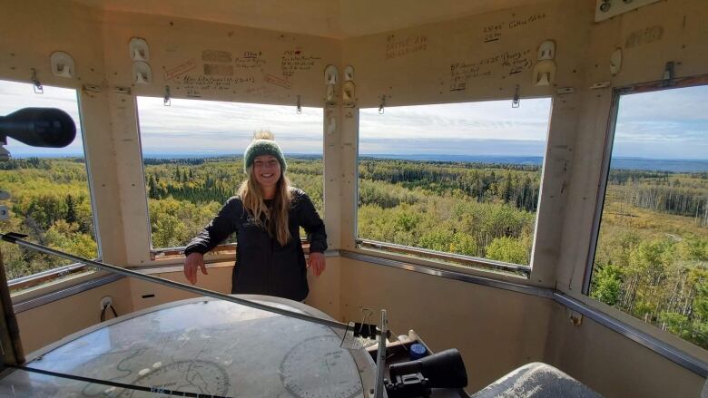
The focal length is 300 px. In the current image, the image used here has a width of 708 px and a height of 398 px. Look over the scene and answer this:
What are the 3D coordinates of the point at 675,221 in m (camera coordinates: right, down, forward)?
(1.34, 0.09, 1.27)

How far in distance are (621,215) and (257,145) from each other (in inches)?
72.8

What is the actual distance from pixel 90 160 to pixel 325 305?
1707mm

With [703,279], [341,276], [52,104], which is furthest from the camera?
[341,276]

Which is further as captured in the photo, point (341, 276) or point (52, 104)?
point (341, 276)

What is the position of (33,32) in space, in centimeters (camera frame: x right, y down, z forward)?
(-150, -78, 142)

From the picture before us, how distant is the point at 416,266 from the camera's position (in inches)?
79.6

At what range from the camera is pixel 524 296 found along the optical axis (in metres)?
1.74

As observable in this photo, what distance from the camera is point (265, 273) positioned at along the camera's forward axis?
1712 mm

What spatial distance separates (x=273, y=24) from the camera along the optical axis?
180 centimetres

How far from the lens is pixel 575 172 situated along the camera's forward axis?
1559 mm

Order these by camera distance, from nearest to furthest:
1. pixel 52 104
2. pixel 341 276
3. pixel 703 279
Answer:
pixel 703 279 → pixel 52 104 → pixel 341 276

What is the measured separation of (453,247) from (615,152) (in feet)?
3.15

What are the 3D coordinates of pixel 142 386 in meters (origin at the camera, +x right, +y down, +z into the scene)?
(-0.58, 0.51, 0.83)

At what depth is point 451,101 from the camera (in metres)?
1.76

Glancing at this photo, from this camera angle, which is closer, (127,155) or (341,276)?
(127,155)

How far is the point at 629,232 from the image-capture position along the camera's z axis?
4.63 feet

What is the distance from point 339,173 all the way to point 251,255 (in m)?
0.82

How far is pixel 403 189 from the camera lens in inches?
83.1

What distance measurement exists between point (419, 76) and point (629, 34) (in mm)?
947

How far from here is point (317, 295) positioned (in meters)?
2.24

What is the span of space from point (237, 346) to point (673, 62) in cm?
196
